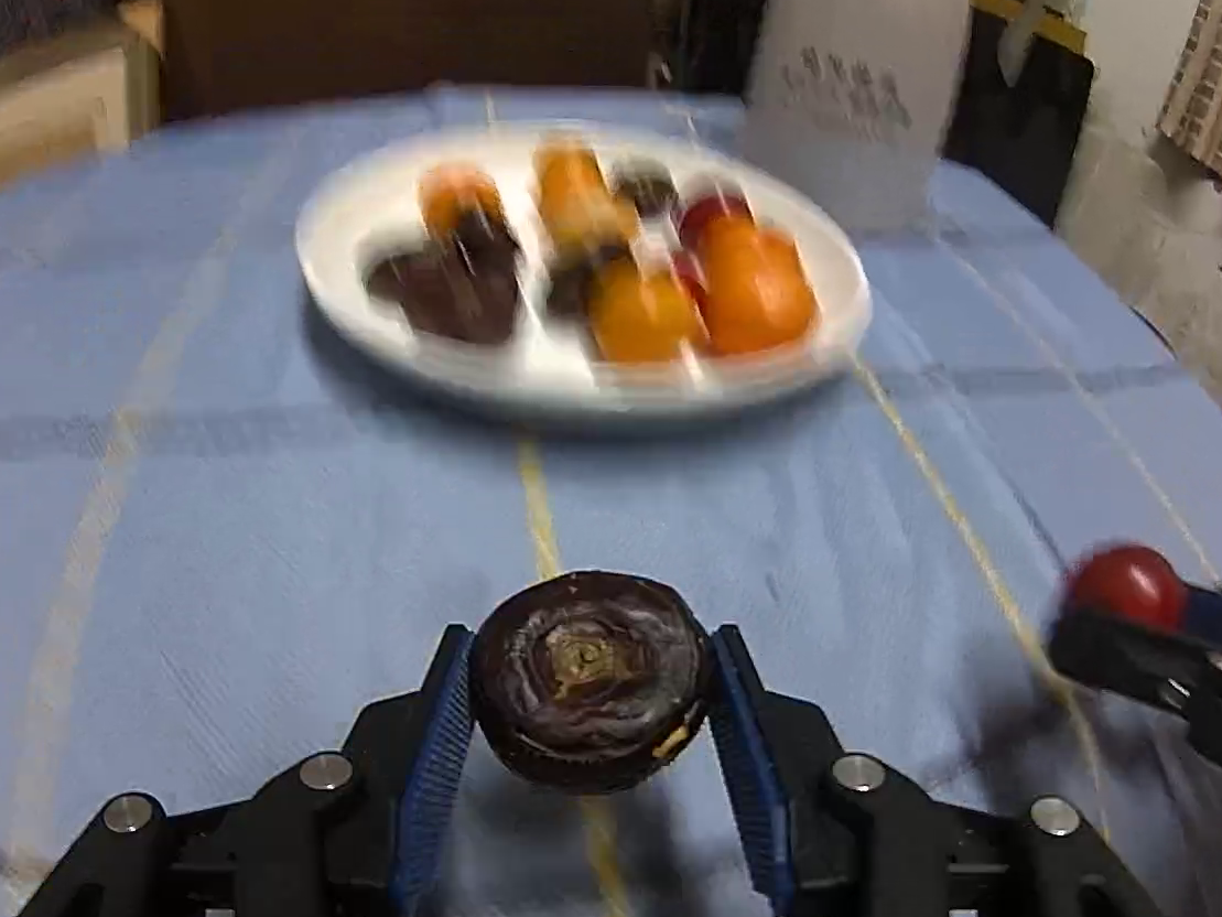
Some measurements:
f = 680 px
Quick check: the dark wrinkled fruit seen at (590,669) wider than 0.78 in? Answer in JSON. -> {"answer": true}
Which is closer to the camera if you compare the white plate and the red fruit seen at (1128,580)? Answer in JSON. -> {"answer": "red fruit"}
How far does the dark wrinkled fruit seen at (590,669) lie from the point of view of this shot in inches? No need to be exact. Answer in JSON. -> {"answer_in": 4}
